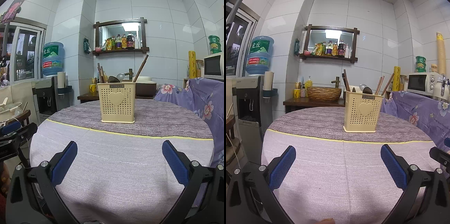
The z-distance from the camera to the spoon @ (120, 76) is 429 millimeters.
Pixel (32, 86) is farther from the camera than pixel (181, 191) by 872 millimeters.
Of pixel (69, 52) and pixel (144, 56), the one in front from the camera's view is pixel (69, 52).
The image puts pixel (115, 156) at a depth of 236 millimeters.
The straight-line distance between the spoon @ (120, 76) and pixel (32, 86) is 1164 millimeters.
Pixel (57, 163) lies at roughly 69 millimeters from the camera.
